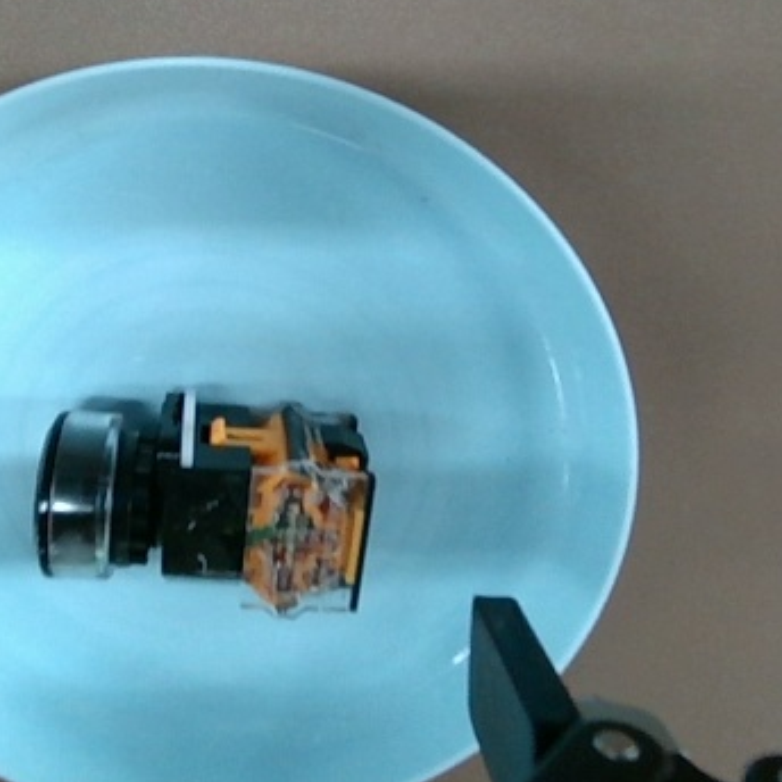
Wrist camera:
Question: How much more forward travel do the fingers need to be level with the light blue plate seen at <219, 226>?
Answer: 31 mm

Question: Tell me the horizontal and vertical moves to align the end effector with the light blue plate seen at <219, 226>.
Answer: left by 1 mm; up by 72 mm

